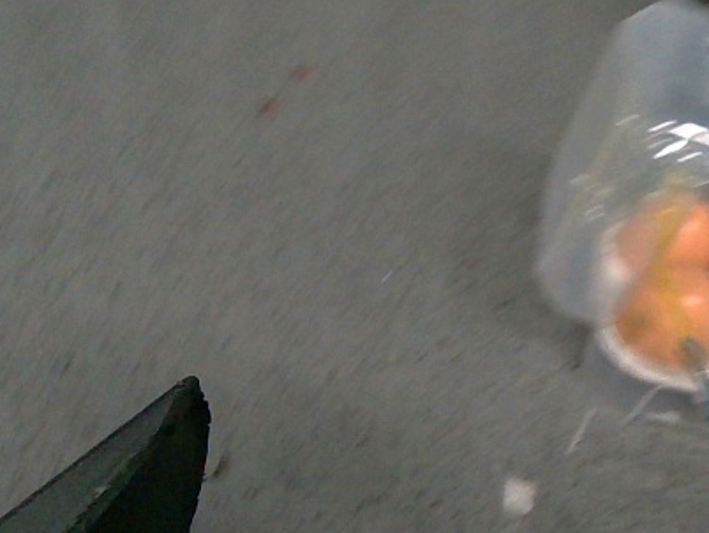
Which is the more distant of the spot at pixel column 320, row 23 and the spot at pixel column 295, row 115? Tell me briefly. Probably the spot at pixel column 320, row 23.
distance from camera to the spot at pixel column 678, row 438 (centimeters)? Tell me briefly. Maybe 26.2 cm.
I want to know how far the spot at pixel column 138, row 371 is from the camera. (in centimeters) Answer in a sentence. The camera is 27.6 cm from the spot at pixel column 138, row 371.
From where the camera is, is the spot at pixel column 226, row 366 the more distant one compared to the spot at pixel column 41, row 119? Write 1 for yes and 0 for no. 0
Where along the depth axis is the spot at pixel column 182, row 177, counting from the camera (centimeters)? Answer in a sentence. The spot at pixel column 182, row 177 sits about 37.2 cm away.
